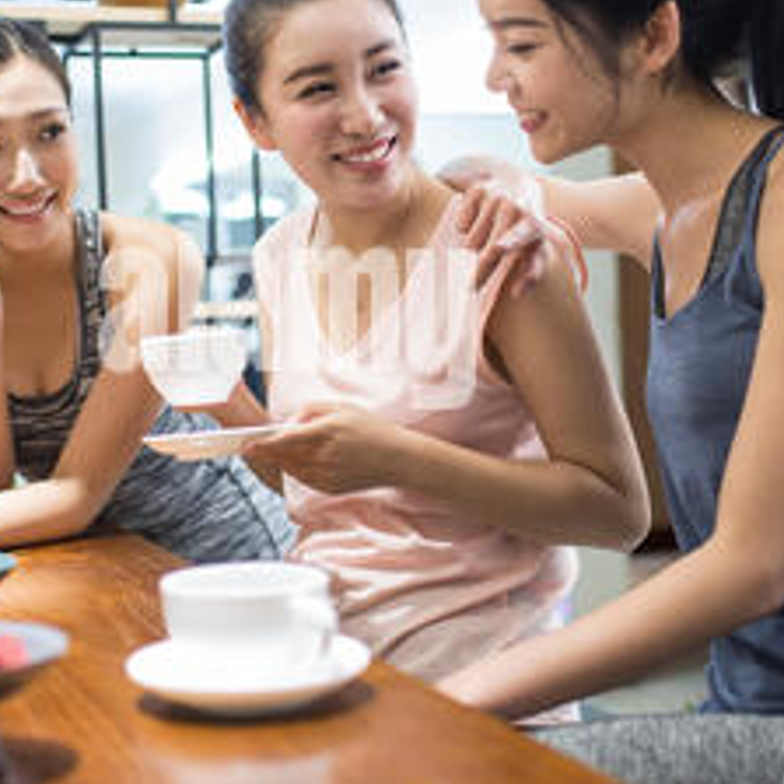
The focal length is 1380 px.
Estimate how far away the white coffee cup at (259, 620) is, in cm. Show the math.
Edges: (161, 613), (336, 613)
Real span ~ 12.0 cm
Span in the image = 336 - 161 = 175 px
Distance from the camera = focal length * real span / span in the image = 1380 * 12.0 / 175 = 94.6 cm
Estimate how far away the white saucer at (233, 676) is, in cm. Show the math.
Edges: (123, 669), (370, 666)
Real span ~ 16.7 cm
Span in the image = sqrt((370 - 123)**2 + (669 - 666)**2) = 247 px
Distance from the camera = focal length * real span / span in the image = 1380 * 16.7 / 247 = 93.3 cm
